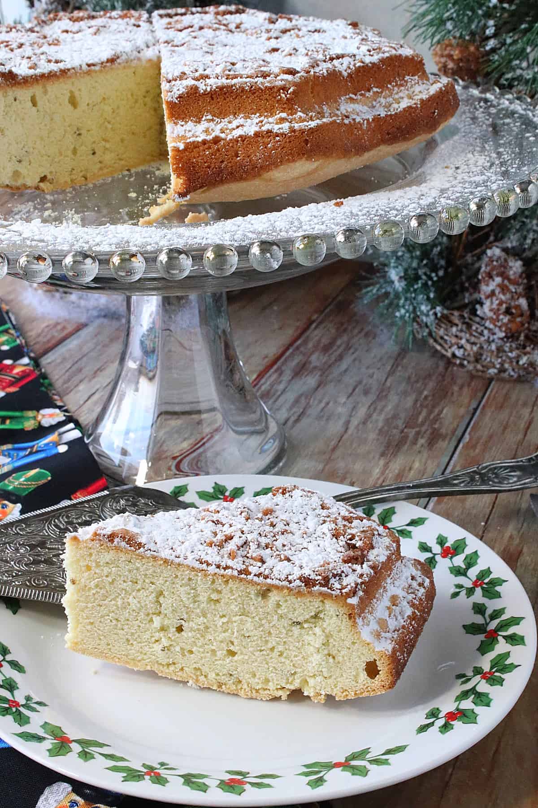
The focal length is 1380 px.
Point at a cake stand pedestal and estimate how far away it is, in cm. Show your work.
Position in the image: (182, 397)
Endpoints: (160, 296), (200, 472)
Size in pixels = √((200 − 160)² + (472 − 296)²) = 180 px
Actual size ≈ 8.3 cm
Depth = focal length × actual size ÷ size in pixels = 1380 × 8.3 ÷ 180 = 63.6 cm
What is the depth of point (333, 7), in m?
0.795
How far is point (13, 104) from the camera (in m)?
0.601
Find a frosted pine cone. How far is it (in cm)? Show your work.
Position in the image: (503, 292)
Endpoints: (496, 247), (509, 335)
Size in pixels = √((509 − 496)² + (335 − 247)²) = 89 px
Actual size ≈ 4.4 cm
Depth = focal length × actual size ÷ size in pixels = 1380 × 4.4 ÷ 89 = 68.2 cm
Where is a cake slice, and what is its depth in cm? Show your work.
Position in the image: (251, 595)
Endpoints: (67, 586), (428, 608)
Size in pixels = √((428 − 67)² + (608 − 586)²) = 362 px
Actual size ≈ 12.4 cm
Depth = focal length × actual size ÷ size in pixels = 1380 × 12.4 ÷ 362 = 47.3 cm
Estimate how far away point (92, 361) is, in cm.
72.6
